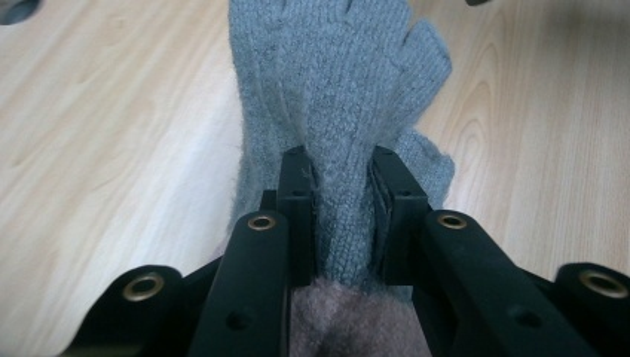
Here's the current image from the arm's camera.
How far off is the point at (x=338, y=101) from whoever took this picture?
That's 10 centimeters.
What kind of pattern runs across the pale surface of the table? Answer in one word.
Woodgrain
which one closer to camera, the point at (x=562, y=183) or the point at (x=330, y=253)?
The point at (x=330, y=253), by the look of it.
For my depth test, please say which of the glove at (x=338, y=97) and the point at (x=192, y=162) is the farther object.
The point at (x=192, y=162) lies farther out.
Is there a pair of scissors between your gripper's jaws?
No, there are no scissors between the jaws; there is a knitted glove there.
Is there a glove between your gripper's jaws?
Yes, a grey-blue one.
